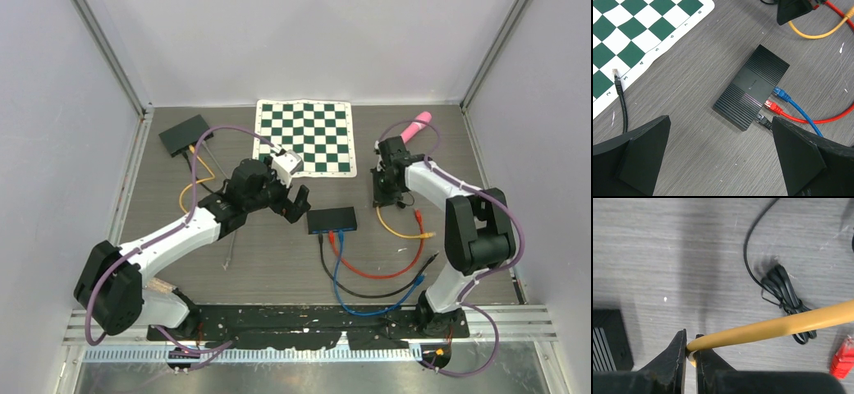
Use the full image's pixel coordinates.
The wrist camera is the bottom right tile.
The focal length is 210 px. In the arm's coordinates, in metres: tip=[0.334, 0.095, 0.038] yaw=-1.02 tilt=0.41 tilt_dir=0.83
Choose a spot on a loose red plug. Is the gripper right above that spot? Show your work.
Loose red plug: at (846, 352)
Spot straight below the gripper: (695, 319)
Offset right in the image ≈ 0.120 m
Offset up in the image ≈ -0.015 m
Image right, in the arm's axes = (cos(yaw), sin(yaw)) = (cos(-1.02), sin(-1.02)) = (0.523, -0.852)
Image up, in the arm's axes = (-sin(yaw), cos(yaw)) = (0.852, 0.523)
Move = offset right · image right + offset up · image up = 0.120 · (0.523, -0.852) + (-0.015) · (0.852, 0.523) = (0.050, -0.110) m
Goal = tip + move = (0.334, 0.095) + (0.050, -0.110) = (0.384, -0.015) m
Length of the move = √(0.050² + (-0.110)²) = 0.121 m
Lined up (within 0.02 m)? 0.121 ≥ 0.02, so no
